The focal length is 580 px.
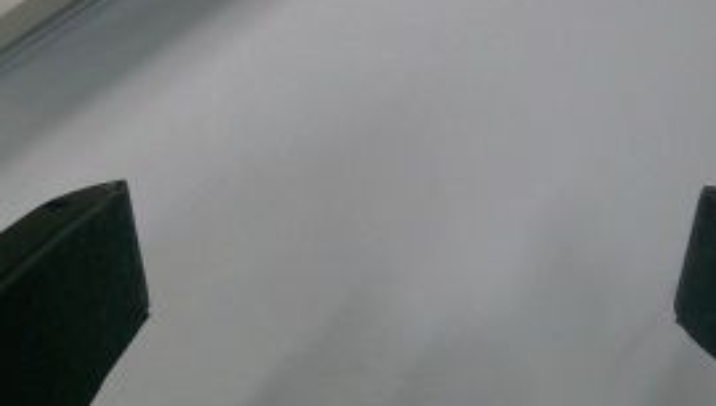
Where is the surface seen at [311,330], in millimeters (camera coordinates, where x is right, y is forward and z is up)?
(-11, 135, -30)

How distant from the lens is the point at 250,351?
133 millimetres

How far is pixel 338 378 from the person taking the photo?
128 mm

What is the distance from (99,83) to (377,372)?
5.13 inches

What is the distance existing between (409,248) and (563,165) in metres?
0.047

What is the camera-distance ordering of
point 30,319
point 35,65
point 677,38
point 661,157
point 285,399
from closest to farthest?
point 30,319 → point 285,399 → point 661,157 → point 677,38 → point 35,65

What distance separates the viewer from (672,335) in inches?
4.88

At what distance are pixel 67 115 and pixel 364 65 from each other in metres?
0.094

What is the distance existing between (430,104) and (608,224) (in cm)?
5.9

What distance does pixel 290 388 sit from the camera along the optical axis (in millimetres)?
128

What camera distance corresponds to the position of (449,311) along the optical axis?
0.436ft

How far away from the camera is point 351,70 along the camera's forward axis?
177mm

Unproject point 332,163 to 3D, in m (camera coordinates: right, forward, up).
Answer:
(-0.007, 0.159, 0.011)

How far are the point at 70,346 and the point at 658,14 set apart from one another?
7.08 inches

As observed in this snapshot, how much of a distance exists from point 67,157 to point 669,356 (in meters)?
0.168

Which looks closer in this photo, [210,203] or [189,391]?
[189,391]

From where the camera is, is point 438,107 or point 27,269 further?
point 438,107

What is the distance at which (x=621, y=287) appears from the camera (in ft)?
0.429

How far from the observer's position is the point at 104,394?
0.132m

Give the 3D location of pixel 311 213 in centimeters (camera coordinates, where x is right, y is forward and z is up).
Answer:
(-1.2, 15.2, -0.3)

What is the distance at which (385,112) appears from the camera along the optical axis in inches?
6.56

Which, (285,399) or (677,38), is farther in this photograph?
(677,38)

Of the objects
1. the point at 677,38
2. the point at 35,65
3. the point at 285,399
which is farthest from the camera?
the point at 35,65
